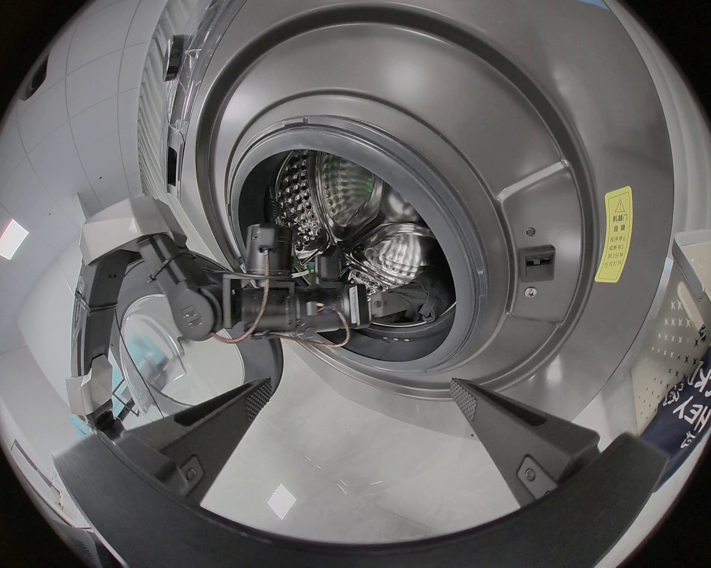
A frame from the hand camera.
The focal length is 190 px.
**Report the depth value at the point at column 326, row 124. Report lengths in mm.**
96

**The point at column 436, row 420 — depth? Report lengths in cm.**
32.2

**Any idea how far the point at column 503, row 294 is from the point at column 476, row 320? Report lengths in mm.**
32

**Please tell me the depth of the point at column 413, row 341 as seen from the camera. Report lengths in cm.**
27.7

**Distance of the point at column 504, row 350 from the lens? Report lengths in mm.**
140

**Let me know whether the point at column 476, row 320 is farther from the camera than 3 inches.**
yep

